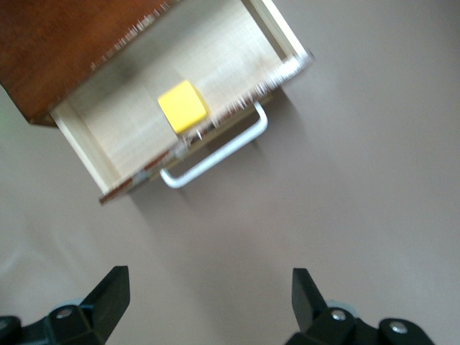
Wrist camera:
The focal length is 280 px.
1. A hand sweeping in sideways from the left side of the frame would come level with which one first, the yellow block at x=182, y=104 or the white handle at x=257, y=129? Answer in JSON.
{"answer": "the yellow block"}
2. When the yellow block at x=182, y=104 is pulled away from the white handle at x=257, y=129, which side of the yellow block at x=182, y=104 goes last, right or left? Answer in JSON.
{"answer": "right"}
